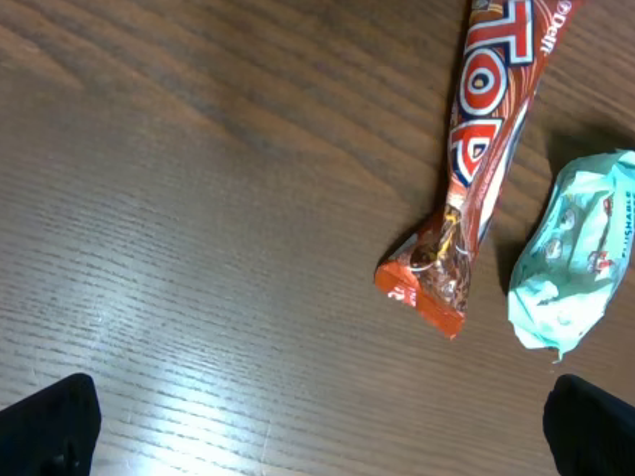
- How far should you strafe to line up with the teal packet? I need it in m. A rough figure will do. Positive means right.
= 0.13
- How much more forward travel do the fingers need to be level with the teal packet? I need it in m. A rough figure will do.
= 0.14
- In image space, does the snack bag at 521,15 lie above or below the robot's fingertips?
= above
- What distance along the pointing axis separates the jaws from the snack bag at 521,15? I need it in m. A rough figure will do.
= 0.17
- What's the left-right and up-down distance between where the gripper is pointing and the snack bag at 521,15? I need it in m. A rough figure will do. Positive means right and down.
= (0.09, -0.07)
